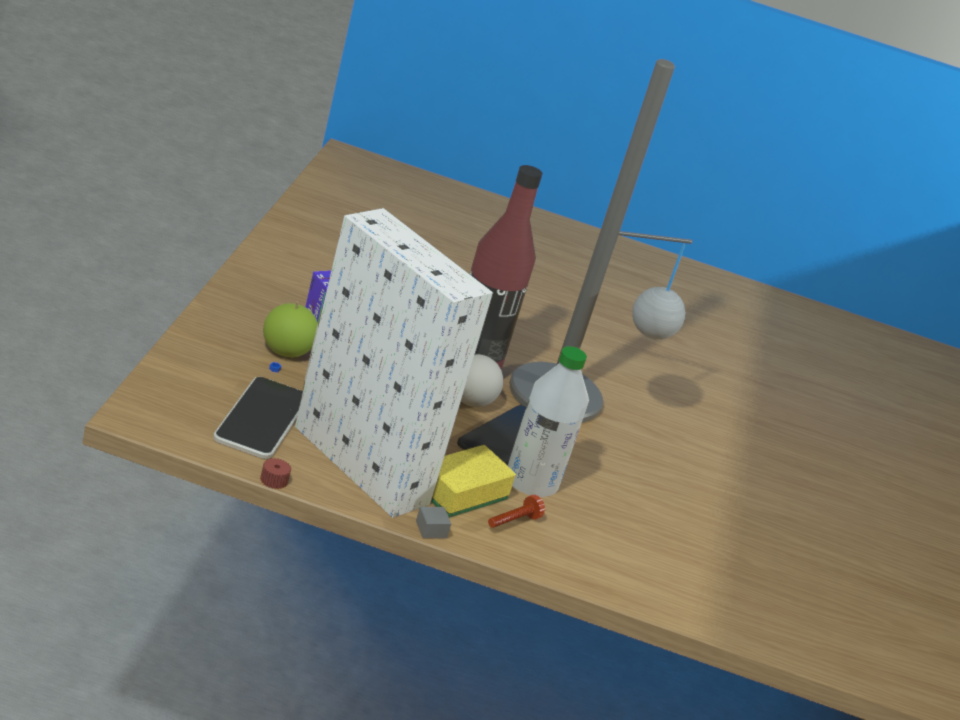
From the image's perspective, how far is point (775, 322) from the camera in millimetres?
2473

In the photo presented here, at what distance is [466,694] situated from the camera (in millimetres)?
2601

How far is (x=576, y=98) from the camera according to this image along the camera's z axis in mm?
2502

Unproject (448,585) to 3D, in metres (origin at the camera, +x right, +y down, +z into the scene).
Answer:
(-0.055, 0.395, 2.819)

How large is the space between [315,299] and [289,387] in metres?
0.165

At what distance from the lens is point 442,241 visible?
2421 millimetres

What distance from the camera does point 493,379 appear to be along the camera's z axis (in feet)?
6.643

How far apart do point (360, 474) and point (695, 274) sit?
2.898ft

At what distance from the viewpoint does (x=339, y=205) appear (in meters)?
2.435

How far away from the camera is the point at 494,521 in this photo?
183.4 cm

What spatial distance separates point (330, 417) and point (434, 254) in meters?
0.250

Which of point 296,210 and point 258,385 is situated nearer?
point 258,385

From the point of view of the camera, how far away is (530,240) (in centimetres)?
201.3

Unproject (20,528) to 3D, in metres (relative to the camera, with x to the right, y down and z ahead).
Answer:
(-0.762, 0.279, 2.665)

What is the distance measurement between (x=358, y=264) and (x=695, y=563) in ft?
1.751

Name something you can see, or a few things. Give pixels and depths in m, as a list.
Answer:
- bolt [528,509]: 1.872 m
- ball [658,313]: 2.001 m

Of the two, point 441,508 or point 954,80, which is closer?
point 441,508

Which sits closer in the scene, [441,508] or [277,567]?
[441,508]
